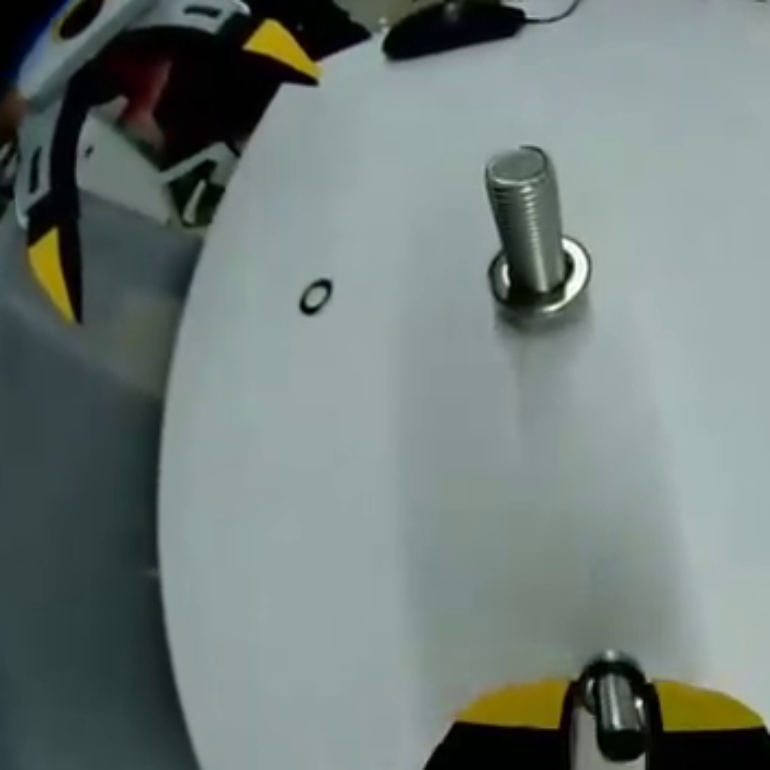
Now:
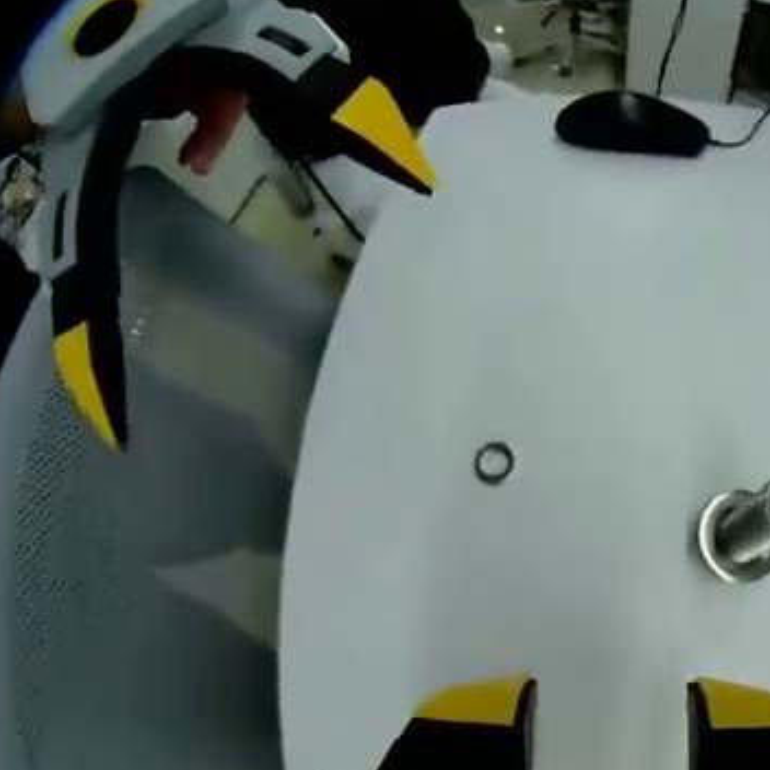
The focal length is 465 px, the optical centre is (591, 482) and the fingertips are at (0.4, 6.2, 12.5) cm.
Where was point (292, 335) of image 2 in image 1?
[167, 283]
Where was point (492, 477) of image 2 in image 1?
[312, 308]
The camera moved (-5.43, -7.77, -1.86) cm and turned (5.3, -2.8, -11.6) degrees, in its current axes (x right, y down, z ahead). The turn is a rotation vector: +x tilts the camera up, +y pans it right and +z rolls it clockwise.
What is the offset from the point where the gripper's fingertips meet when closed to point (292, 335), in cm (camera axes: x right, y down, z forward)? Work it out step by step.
Match in image 1: (167, 283)
Lens distortion: too large to triangulate
Estimated depth ≈ 22.0 cm
Right of the camera ≈ -17.4 cm
Down from the camera ≈ -8.5 cm
From the fingertips = (right, down, depth) - fingertips = (-17.4, -8.5, 22.0) - (0.4, 6.2, 12.5) = (-17.8, -14.7, 9.5) cm
Would the fingertips close on that exact spot? no
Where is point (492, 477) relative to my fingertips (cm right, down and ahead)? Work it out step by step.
Match in image 1: (312, 308)
Lens distortion: too large to triangulate
Estimated depth ≈ 19.8 cm
Right of the camera = (x - centre x) * depth / focal length = (492 - 591) * 19.8 / 465 = -4.2 cm
Down from the camera = (y - centre y) * depth / focal length = (477 - 482) * 19.8 / 465 = -0.2 cm
From the fingertips = (right, down, depth) - fingertips = (-4.2, -0.2, 19.8) - (0.4, 6.2, 12.5) = (-4.6, -6.4, 7.3) cm
Would the fingertips close on that exact spot? no
